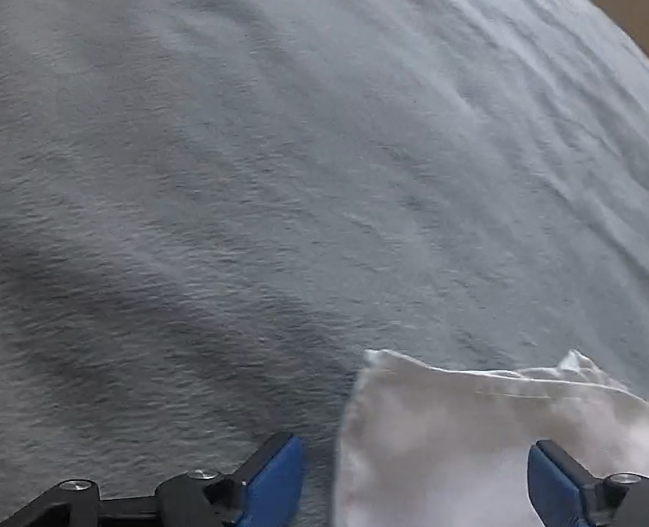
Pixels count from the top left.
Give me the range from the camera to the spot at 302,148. about 0.216 m
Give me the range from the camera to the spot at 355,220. about 0.212 m
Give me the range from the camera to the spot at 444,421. about 0.162 m
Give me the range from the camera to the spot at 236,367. about 0.157 m
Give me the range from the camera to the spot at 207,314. about 0.160 m
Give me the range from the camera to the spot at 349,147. about 0.231 m
